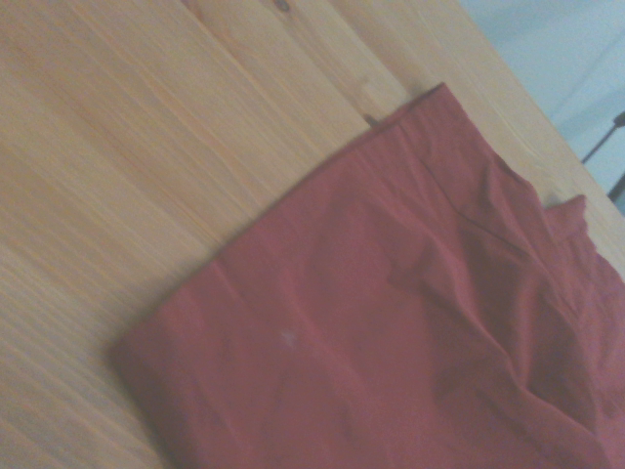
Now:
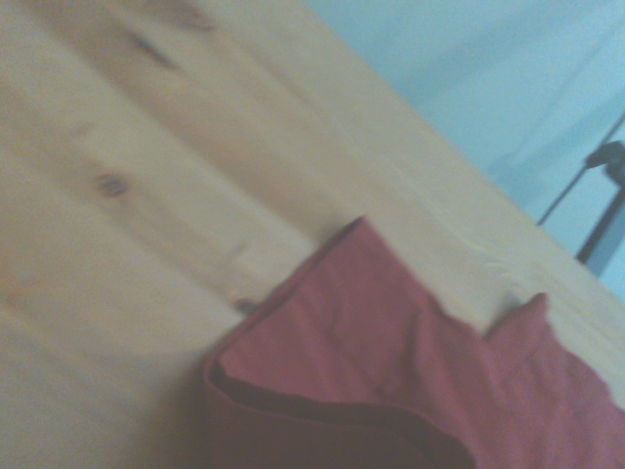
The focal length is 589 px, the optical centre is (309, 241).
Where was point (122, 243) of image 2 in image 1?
[290, 44]
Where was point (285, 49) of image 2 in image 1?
out of view
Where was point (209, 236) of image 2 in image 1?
[344, 63]
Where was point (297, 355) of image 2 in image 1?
[403, 165]
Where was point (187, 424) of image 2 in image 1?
[332, 178]
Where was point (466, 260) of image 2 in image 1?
[522, 156]
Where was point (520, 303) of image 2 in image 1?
[562, 202]
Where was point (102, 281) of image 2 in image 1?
[278, 64]
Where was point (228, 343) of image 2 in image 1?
[356, 139]
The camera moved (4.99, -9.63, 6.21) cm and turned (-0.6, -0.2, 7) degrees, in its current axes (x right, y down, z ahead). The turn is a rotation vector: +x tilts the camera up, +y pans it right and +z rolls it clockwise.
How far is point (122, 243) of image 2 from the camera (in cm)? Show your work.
In image 1: (290, 44)
Lens distortion: small
Without the rotation = (290, 44) rotated by (0.6, 0.2, -7) degrees = (268, 41)
Disparity in y = 41 - 243 = -202 px
Pixels from centre = 41 - 241 = -200 px
Depth = (focal length * move down - pixels from centre * move ahead) / disparity = (589 * (-9.63) - (-200) * 6.21) / (-202) = (-5672.07 - (-1242)) / (-202) = -4430.07 / (-202) = 21.9 cm
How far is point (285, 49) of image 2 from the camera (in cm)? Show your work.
In image 1: out of view, so can't triangulate
Estimated depth ~ 34.3 cm
